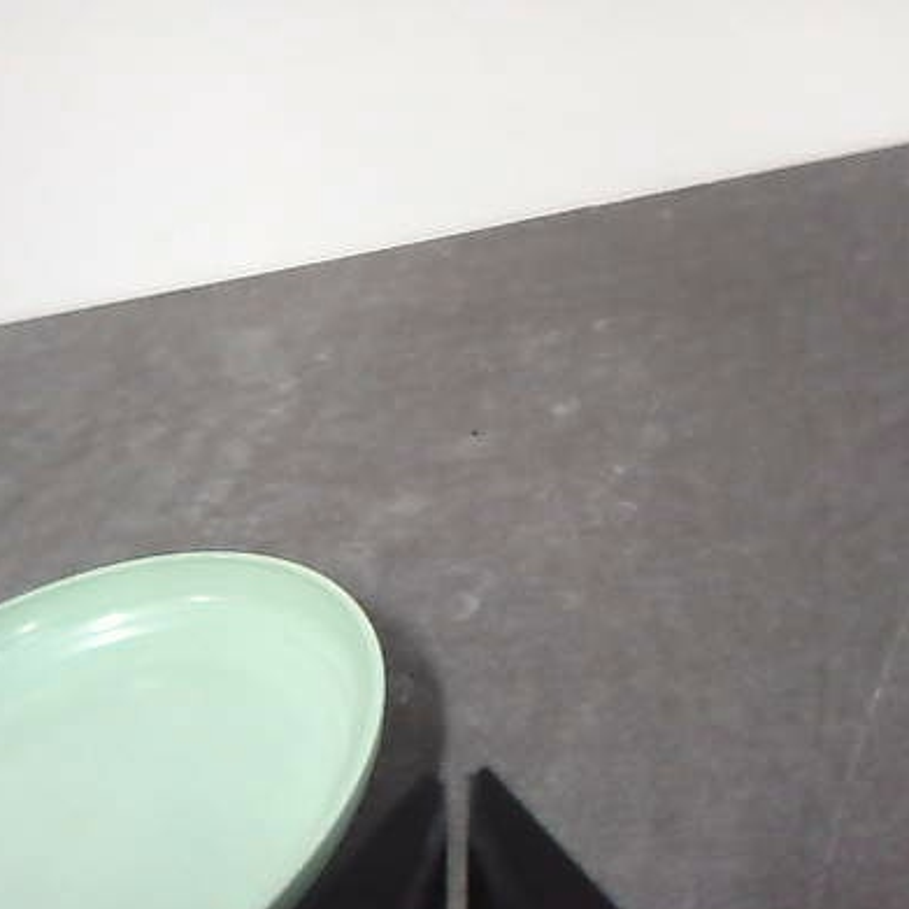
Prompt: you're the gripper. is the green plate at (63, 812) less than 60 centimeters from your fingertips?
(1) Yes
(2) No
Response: (1)

